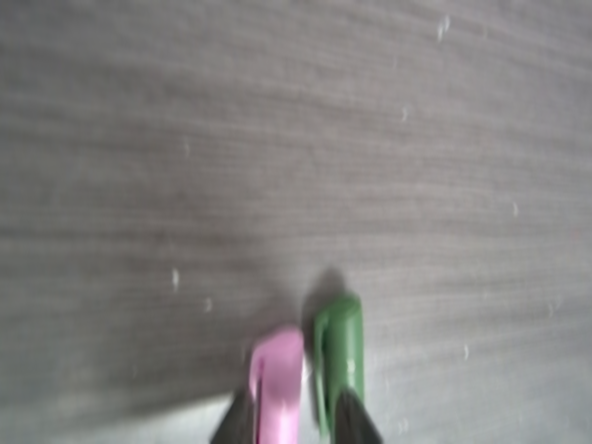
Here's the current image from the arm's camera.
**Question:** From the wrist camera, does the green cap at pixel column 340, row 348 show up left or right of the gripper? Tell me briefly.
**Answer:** Right.

